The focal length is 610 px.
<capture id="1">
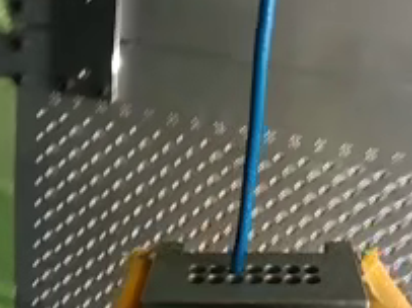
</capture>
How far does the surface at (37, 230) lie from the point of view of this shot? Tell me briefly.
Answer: About 55.0 cm.
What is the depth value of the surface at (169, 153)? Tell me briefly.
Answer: 50.3 cm or so.
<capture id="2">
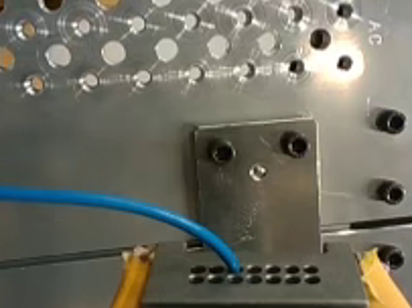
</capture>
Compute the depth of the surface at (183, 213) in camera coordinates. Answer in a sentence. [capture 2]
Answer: Its depth is about 25.1 cm.
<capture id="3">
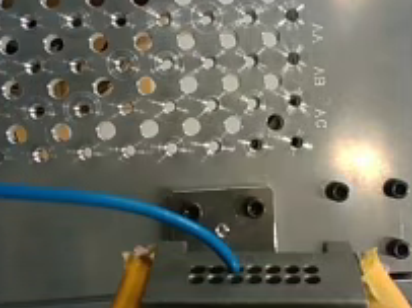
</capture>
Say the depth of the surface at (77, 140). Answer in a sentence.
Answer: That's 29.0 cm.
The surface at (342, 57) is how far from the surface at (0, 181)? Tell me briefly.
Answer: Roughly 17.1 cm in a straight line.
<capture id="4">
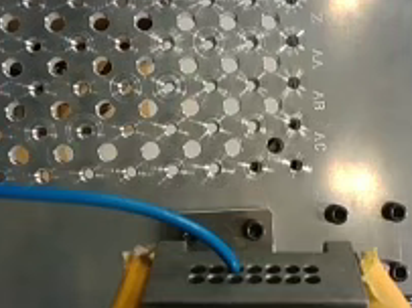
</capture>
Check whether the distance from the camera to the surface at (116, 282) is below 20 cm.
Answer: No
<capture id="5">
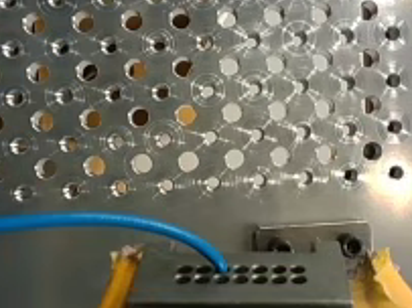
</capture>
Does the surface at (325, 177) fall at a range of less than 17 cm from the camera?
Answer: No
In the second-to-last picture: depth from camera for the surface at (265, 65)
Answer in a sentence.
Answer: I'd estimate 29.6 cm.
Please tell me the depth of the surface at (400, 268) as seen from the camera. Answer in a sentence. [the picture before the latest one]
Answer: I'd say 30.0 cm.
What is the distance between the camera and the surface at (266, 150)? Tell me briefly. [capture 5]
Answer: About 26.3 cm from the camera.
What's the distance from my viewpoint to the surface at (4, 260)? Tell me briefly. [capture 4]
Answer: Maybe 29.0 cm.
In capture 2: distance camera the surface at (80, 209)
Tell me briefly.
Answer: About 24.6 cm.
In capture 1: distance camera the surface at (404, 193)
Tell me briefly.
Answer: About 46.6 cm.
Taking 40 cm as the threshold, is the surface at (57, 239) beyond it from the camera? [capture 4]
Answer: No
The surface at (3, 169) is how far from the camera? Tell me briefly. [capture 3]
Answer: Maybe 28.8 cm.
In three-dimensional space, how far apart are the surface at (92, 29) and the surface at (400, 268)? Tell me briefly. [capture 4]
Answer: Around 19.0 cm.
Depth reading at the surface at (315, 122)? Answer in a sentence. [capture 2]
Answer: The depth is 24.4 cm.
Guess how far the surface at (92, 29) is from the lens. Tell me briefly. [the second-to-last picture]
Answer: Roughly 29.1 cm.
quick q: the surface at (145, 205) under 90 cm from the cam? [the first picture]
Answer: Yes
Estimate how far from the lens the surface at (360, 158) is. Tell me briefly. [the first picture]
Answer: 46.7 cm.
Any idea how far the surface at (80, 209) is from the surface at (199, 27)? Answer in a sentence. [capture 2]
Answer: They're about 8.6 cm apart.
